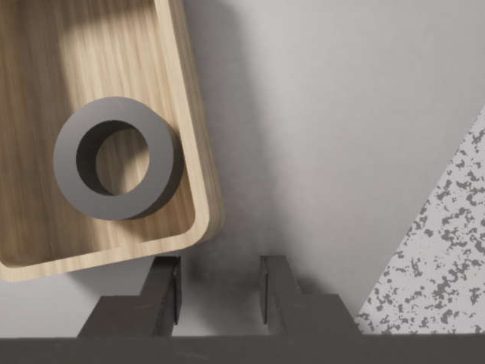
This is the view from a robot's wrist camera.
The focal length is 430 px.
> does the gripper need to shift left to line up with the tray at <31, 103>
yes
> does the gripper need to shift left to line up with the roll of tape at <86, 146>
yes
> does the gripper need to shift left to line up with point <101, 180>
yes
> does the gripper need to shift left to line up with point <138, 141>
yes
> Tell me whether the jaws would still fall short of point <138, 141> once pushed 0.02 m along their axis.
yes
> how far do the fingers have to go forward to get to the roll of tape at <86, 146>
2.5 cm
